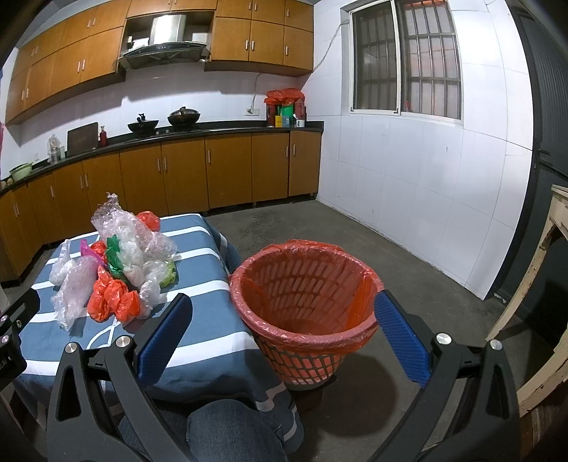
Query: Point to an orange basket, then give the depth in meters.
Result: (305,302), 0.55 meters
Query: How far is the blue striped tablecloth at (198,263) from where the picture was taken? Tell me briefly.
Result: Maybe 0.44 meters.
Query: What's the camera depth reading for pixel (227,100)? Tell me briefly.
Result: Maybe 2.03 meters.
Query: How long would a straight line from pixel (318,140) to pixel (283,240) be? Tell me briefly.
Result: It comes to 1.19 meters.
